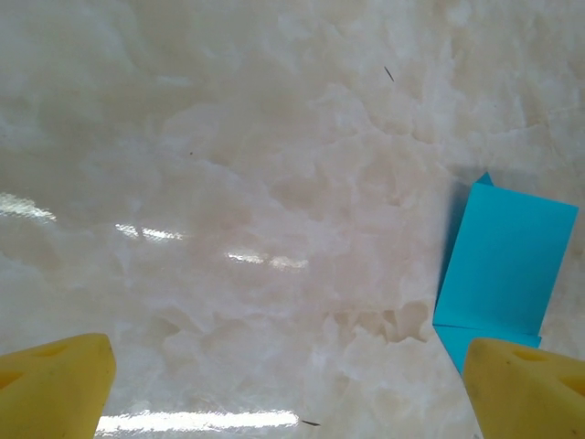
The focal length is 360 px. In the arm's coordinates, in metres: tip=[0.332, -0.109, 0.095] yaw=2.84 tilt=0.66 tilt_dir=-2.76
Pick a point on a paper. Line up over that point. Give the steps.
Paper: pixel (507, 265)
Going straight down, the gripper lands at: (195, 288)
Error right in the picture ≈ 0.218 m
Error up in the picture ≈ -0.005 m, after correcting for the viewing angle (in raw pixels, the point is above the landing spot)
Picture right, in the arm's axes = (cos(yaw), sin(yaw)) = (cos(2.84), sin(2.84)) = (-0.955, 0.297)
Picture up, in the arm's axes = (-sin(yaw), cos(yaw)) = (-0.297, -0.955)
Move = error right × picture right + error up × picture up = 0.218 × (-0.955, 0.297) + (-0.005) × (-0.297, -0.955) = (-0.207, 0.070) m
Target = tip + move = (0.332, -0.109) + (-0.207, 0.070) = (0.125, -0.039) m
Distance to move = √((-0.207)² + 0.070²) = 0.219 m
Lined up before moving (within 0.02 m)? 0.219 ≥ 0.02, so no
